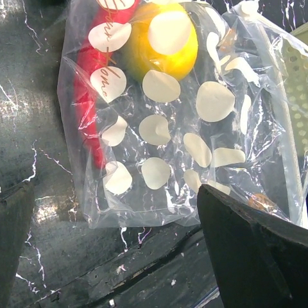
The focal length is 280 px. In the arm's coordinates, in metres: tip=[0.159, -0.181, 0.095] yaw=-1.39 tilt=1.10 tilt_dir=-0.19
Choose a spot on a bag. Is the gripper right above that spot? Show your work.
Bag: at (186, 128)
Where the gripper would land: (51, 188)
Gap right in the picture ≈ 0.080 m
Gap up in the picture ≈ 0.046 m
Picture right, in the arm's axes = (cos(yaw), sin(yaw)) = (cos(-1.39), sin(-1.39)) = (0.180, -0.984)
Picture up, in the arm's axes = (-sin(yaw), cos(yaw)) = (0.984, 0.180)
Move = gap right * picture right + gap up * picture up = 0.080 * (0.180, -0.984) + 0.046 * (0.984, 0.180) = (0.060, -0.070) m
Goal = tip + move = (0.159, -0.181) + (0.060, -0.070) = (0.219, -0.251) m
Length of the move = sqrt(0.060^2 + (-0.070)^2) = 0.092 m
Lined up (within 0.02 m)? 0.092 >= 0.02, so no
